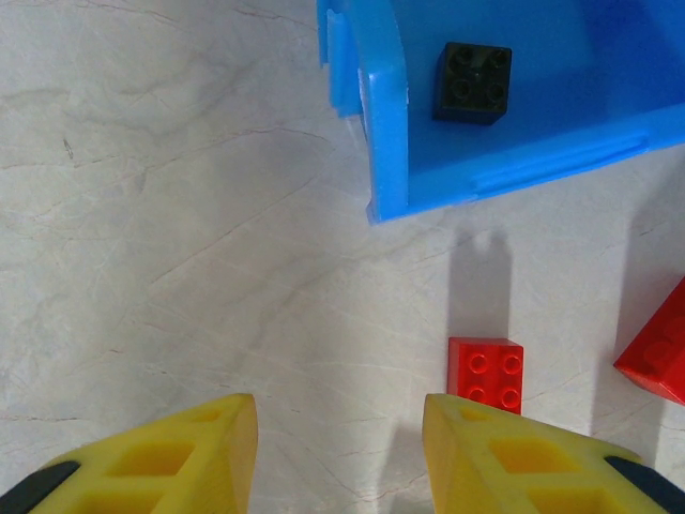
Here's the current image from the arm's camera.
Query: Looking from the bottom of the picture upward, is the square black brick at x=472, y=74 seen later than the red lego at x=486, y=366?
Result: yes
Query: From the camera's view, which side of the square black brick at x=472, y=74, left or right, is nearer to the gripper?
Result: left
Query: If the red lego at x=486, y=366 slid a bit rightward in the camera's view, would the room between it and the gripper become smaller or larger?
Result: larger
